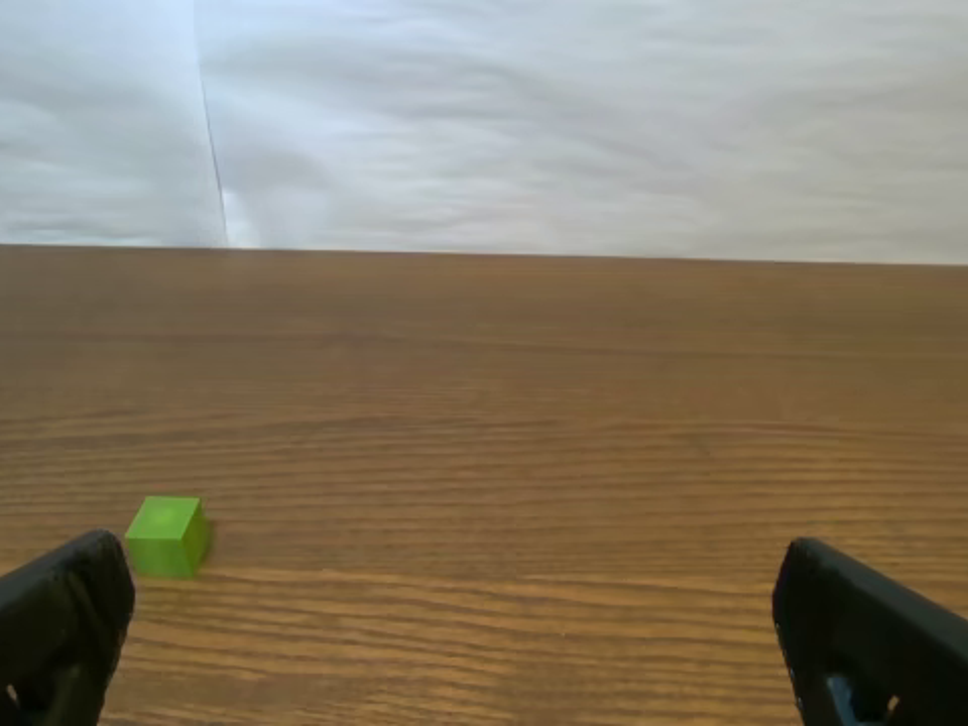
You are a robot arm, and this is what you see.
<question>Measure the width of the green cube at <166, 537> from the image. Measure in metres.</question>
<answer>0.037 metres or so.</answer>
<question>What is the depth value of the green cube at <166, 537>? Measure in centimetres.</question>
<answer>Somewhere near 30.2 centimetres.</answer>
